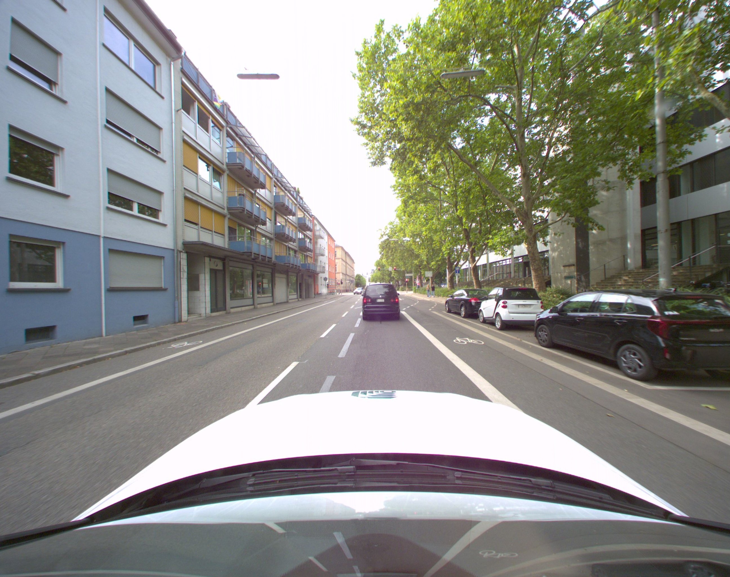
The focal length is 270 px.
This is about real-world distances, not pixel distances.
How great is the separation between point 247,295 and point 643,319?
21453 millimetres

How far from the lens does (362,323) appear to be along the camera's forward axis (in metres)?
11.7

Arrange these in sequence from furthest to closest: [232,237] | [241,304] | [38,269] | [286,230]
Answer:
[286,230] > [241,304] > [232,237] > [38,269]

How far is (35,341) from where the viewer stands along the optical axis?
294 inches

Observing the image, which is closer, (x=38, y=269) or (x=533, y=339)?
(x=533, y=339)

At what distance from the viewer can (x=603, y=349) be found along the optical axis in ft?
16.9

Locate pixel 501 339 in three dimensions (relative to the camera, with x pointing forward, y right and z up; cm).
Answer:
(789, 378, -150)

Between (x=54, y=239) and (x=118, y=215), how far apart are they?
7.47 feet

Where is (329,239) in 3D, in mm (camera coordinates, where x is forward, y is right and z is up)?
(56788, -8468, 9675)

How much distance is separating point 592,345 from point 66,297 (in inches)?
538

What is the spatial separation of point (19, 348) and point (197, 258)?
27.0 feet

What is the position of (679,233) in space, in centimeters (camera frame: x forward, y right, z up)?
(2077, 2352, 397)

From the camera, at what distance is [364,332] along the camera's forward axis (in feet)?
30.3

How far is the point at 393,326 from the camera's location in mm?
10553

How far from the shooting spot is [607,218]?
1941cm

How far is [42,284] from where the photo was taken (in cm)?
763

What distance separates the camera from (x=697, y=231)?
1874cm

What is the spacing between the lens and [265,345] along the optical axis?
7.56 meters

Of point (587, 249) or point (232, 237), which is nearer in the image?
point (232, 237)

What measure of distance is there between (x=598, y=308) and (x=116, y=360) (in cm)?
1098

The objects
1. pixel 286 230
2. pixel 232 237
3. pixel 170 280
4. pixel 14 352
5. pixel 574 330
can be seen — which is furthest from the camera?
pixel 286 230

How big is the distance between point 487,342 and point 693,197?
22.1 m

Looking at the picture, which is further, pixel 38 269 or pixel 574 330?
pixel 38 269
